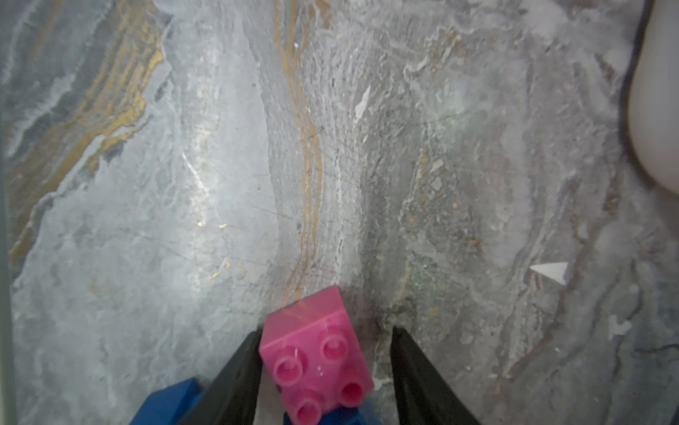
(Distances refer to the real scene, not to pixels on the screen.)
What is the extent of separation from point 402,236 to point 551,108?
0.080 metres

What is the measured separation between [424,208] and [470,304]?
0.156ft

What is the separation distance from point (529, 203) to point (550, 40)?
6.2 centimetres

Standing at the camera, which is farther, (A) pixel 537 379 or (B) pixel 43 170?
(A) pixel 537 379

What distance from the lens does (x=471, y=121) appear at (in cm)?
9.7

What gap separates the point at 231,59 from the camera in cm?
8.5

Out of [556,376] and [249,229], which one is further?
[556,376]

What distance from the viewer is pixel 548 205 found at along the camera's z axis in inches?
4.11

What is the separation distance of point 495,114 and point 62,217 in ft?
0.560

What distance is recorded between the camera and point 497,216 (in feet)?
0.336

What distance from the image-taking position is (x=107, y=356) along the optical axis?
93 mm

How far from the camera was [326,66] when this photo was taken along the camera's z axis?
8.9 centimetres

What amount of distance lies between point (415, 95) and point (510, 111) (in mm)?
42

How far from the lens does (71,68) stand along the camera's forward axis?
0.081 m

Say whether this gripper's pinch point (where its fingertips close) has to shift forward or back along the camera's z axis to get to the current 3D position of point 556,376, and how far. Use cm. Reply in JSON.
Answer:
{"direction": "forward", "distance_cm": 2.1}

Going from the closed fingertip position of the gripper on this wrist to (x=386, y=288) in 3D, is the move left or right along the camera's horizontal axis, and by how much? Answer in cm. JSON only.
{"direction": "right", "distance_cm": 2.8}

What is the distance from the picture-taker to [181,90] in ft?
0.279

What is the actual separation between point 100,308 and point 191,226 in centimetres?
4.6

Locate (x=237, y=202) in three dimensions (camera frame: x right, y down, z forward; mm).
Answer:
(-33, -2, 91)

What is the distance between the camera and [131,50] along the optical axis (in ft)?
0.269

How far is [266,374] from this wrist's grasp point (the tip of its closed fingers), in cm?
2.8

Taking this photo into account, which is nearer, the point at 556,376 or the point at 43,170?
the point at 43,170

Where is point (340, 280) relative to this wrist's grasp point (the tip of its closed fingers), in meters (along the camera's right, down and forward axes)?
(0.008, -0.022, 0.005)

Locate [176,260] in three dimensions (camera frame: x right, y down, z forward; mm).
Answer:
(-56, 19, 91)

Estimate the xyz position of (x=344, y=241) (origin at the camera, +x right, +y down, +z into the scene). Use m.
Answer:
(0.009, 0.013, 0.097)
